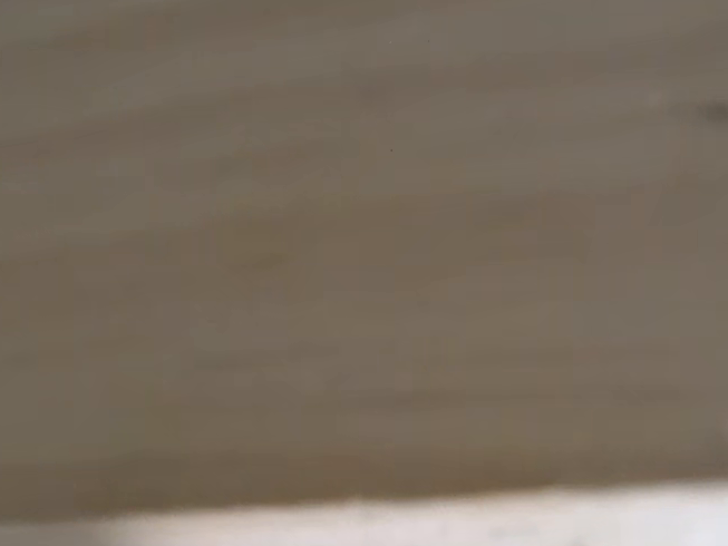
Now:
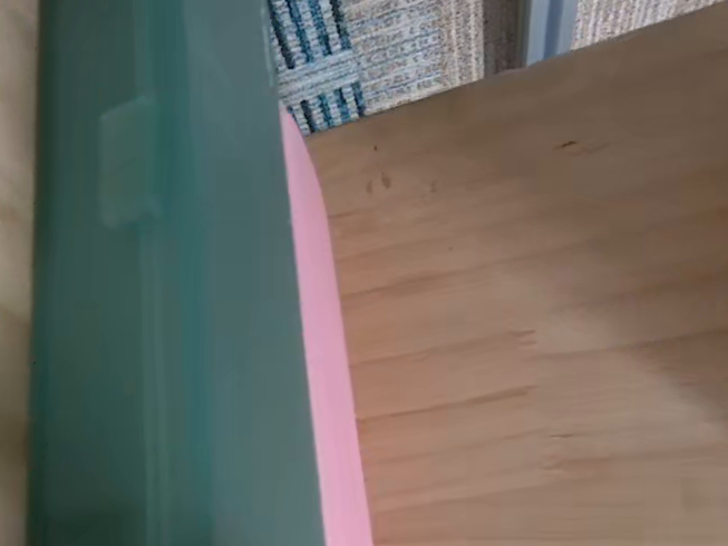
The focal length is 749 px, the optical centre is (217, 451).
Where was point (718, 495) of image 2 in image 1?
out of view
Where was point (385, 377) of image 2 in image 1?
out of view
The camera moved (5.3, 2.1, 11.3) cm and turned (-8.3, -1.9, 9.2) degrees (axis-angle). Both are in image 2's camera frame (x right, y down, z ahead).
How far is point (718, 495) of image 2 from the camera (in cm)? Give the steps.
In image 1: out of view, so can't triangulate
Estimated depth ≈ 25.9 cm
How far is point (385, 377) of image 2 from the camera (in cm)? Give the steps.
In image 1: out of view, so can't triangulate
Estimated depth ≈ 31.1 cm
